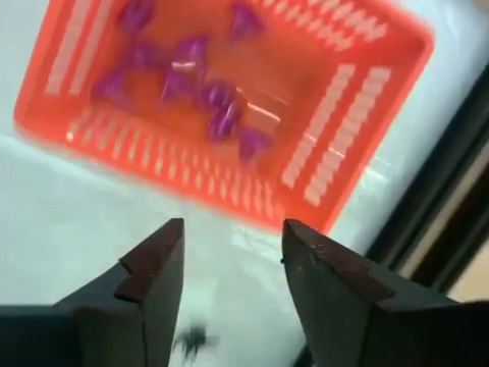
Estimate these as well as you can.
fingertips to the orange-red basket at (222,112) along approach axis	4.1 in.
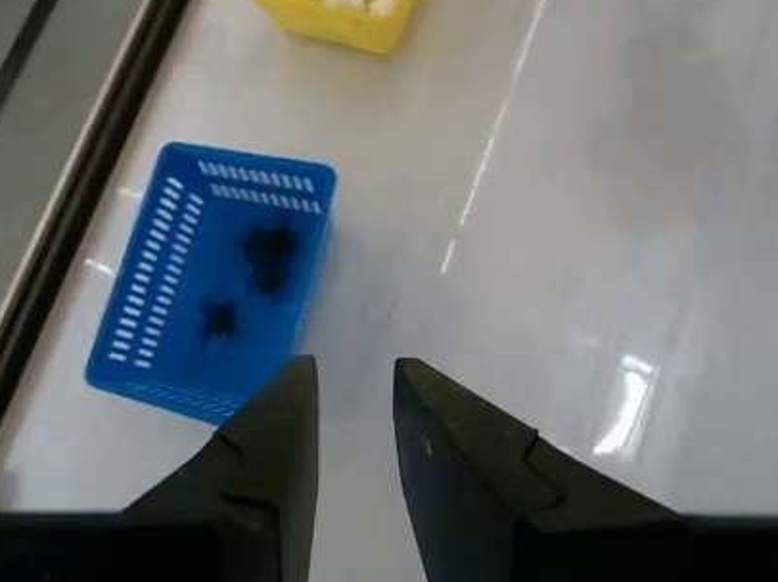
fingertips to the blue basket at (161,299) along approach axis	10.6 in.
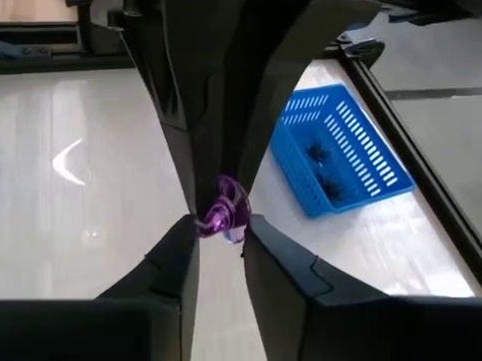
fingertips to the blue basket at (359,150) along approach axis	11.2 in.
